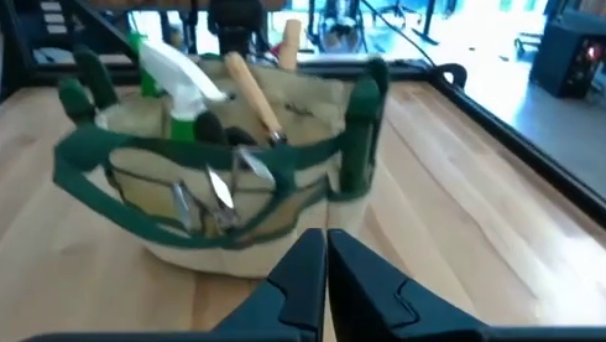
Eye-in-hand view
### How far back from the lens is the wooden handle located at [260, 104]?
Approx. 32.4 cm.

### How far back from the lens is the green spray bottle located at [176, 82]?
Approx. 29.2 cm.

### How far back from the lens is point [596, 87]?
Approx. 308.2 cm.

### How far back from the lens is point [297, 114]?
Approx. 35.3 cm.

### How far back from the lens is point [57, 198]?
Approx. 40.8 cm.

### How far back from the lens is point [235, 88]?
Approx. 34.1 cm.

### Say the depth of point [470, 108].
Approx. 64.7 cm.

